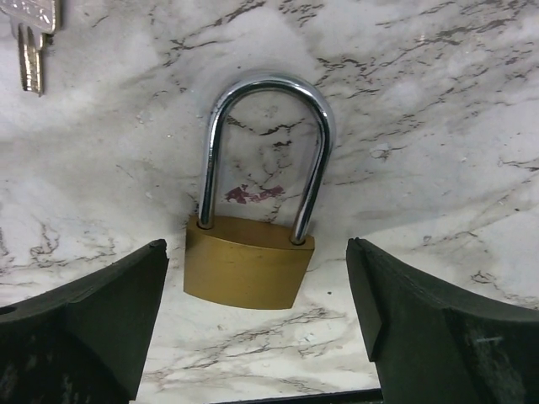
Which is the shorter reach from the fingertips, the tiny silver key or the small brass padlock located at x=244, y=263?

the small brass padlock

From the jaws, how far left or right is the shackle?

13 mm to the right

